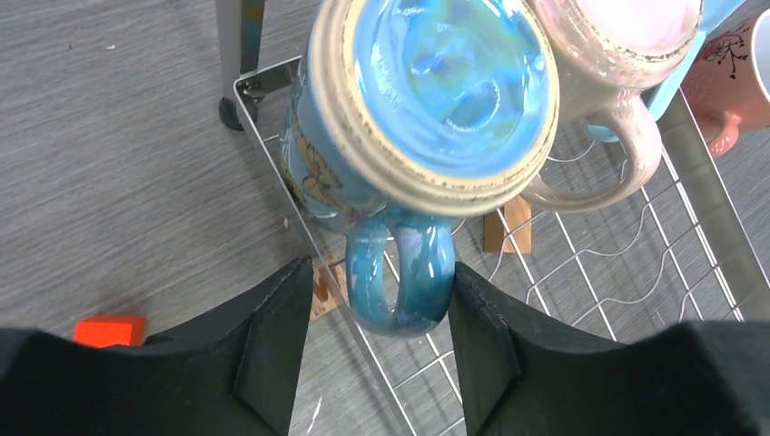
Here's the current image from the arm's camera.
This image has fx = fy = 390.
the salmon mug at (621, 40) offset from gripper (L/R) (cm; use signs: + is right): 8.5
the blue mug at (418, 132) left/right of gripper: right
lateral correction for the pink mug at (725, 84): right
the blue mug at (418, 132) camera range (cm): 10.8
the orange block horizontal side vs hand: left
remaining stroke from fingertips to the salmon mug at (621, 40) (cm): 5.3
